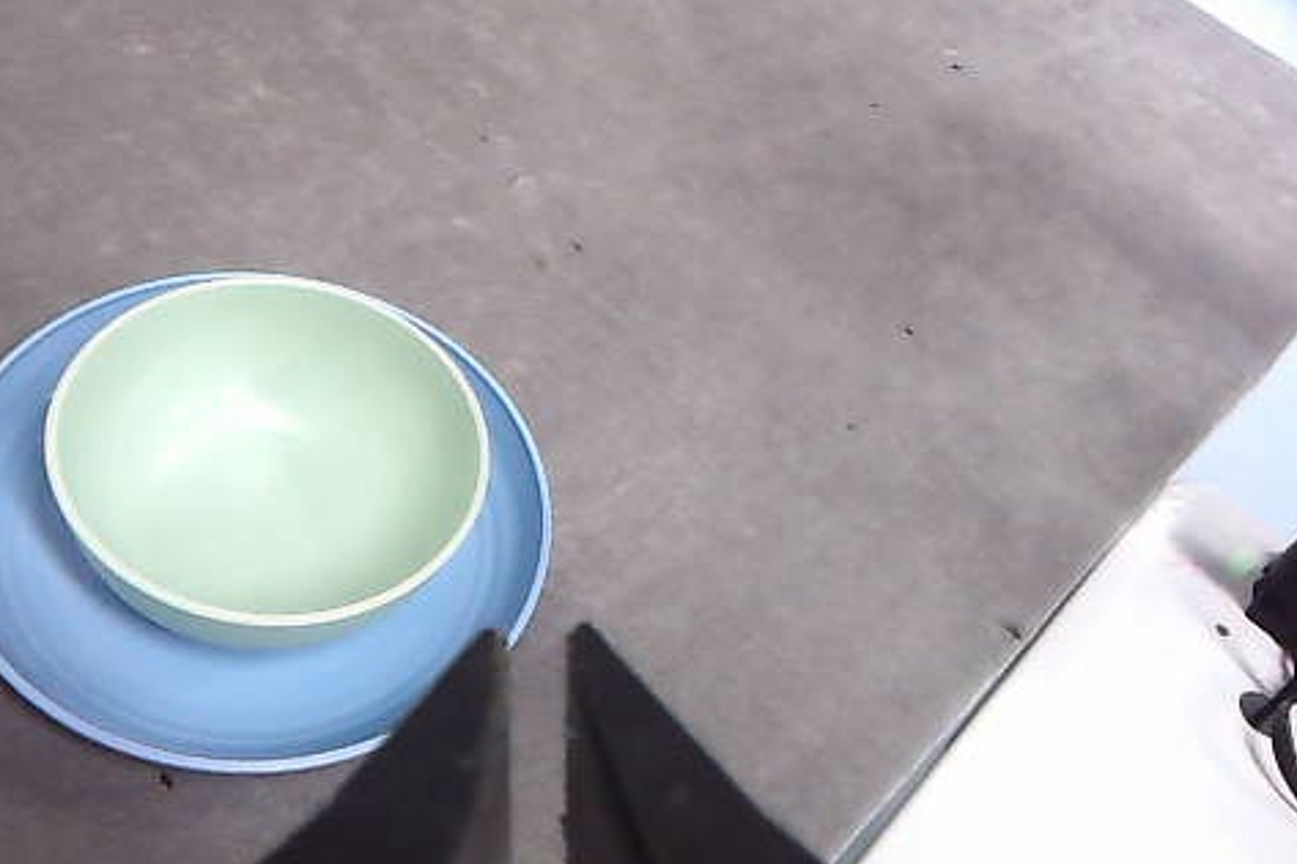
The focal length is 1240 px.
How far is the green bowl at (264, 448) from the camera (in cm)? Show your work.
Physical size ≈ 13.7 cm
Edge pixels: (91, 558), (439, 349)
Apparent size = √((439 − 91)² + (558 − 349)²) = 406 px
Depth = focal length × physical size / apparent size = 1240 × 13.7 / 406 = 41.8 cm
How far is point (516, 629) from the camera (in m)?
0.417
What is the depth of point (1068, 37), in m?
0.838
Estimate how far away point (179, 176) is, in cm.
54.5
